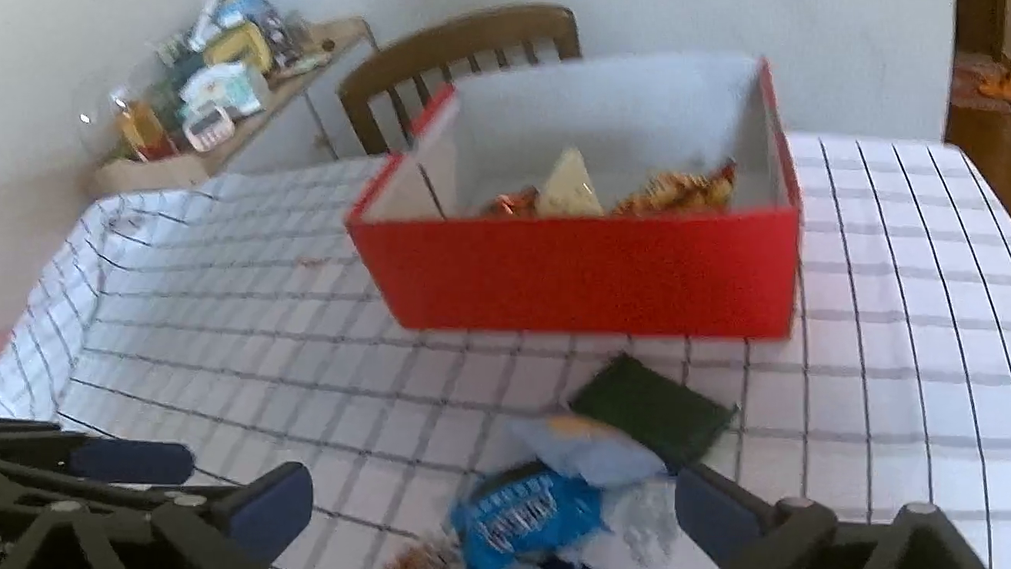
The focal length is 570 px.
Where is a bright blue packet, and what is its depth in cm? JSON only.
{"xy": [532, 510], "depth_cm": 26.1}
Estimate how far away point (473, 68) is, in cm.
100.7
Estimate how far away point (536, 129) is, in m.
0.50
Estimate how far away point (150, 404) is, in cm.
47.2
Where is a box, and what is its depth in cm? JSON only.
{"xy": [664, 274], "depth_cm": 31.4}
